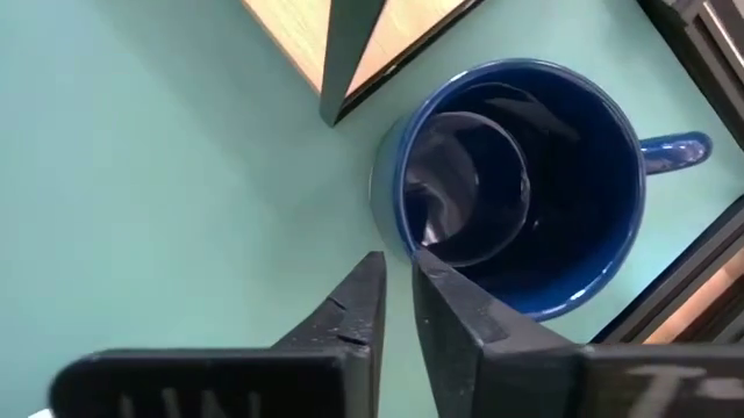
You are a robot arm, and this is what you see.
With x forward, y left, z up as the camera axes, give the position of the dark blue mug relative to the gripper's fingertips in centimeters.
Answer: [9.9, -7.0, 4.3]
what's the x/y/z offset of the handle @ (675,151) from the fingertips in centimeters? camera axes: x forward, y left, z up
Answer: [7.6, -14.1, 4.7]
